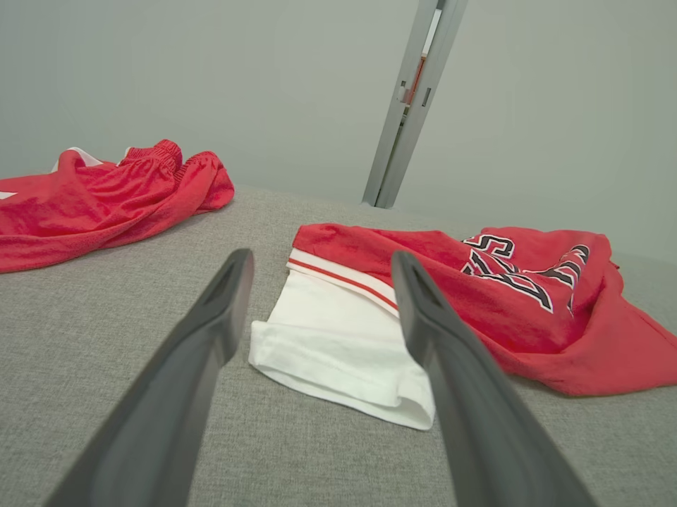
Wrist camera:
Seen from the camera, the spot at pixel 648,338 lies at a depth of 13.3 inches.
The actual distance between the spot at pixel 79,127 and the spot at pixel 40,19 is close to 7.6 inches.
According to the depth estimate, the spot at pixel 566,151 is 29.6 inches from the camera.
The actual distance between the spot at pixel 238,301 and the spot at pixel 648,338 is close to 16.2 inches.
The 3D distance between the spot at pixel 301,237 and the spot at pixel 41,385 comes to 7.7 inches.
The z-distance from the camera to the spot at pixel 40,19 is 21.0 inches.
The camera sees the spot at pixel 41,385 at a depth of 6.8 inches.
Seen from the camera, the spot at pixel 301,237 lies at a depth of 11.3 inches.
